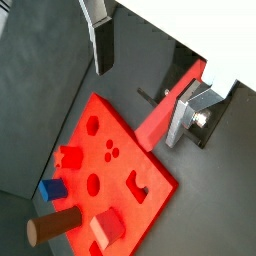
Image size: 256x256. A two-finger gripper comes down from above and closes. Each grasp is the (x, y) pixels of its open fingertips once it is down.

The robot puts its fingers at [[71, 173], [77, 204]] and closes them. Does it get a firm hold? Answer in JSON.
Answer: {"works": false, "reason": "misses"}

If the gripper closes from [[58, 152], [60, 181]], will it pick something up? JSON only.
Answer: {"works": false, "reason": "misses"}

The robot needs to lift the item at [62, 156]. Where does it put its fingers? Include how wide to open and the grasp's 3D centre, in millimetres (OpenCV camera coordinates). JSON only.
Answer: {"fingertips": [[70, 174], [72, 140]], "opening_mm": 55, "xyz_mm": [-118, 46, 342]}

